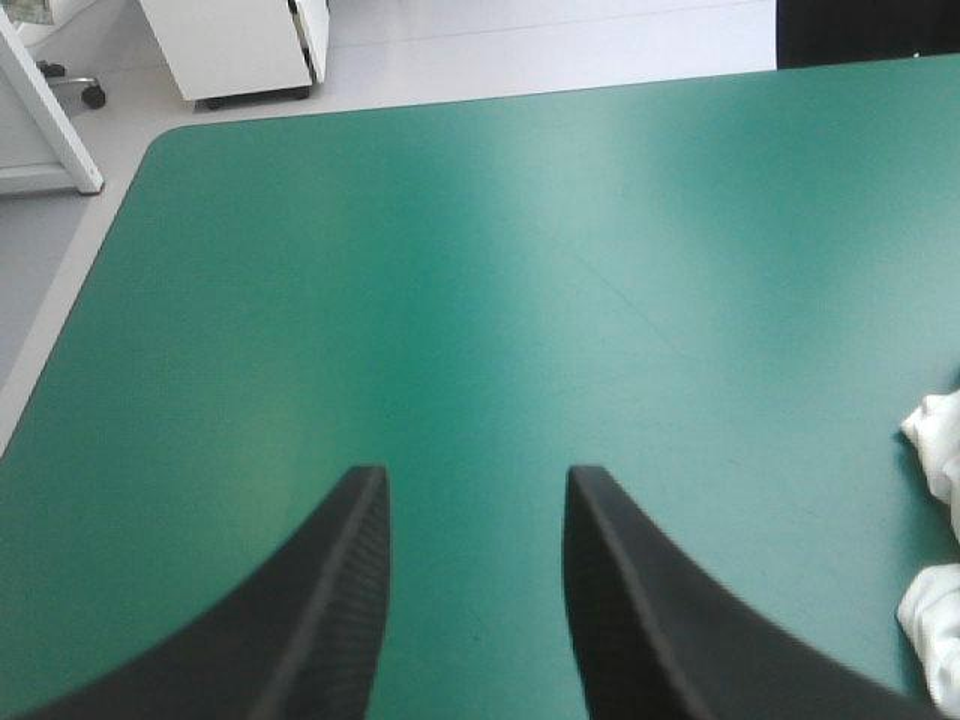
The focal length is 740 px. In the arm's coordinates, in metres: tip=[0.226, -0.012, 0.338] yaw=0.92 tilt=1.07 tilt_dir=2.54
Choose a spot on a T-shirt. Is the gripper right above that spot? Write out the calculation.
T-shirt: pixel (939, 434)
Going straight down, the gripper lands: below the picture
Gap right in the picture ≈ 0.233 m
Gap up in the picture ≈ 0.163 m
Picture right, in the arm's axes = (cos(yaw), sin(yaw)) = (cos(0.92), sin(0.92)) = (0.606, 0.796)
Picture up, in the arm's axes = (-sin(yaw), cos(yaw)) = (-0.796, 0.606)
Move = gap right · picture right + gap up · picture up = 0.233 · (0.606, 0.796) + 0.163 · (-0.796, 0.606) = (0.011, 0.284) m
New position = tip + move = (0.226, -0.012) + (0.011, 0.284) = (0.237, 0.272) m
Length of the move = √(0.011² + 0.284²) = 0.284 m
Lined up (within 0.02 m)? 0.284 ≥ 0.02, so no
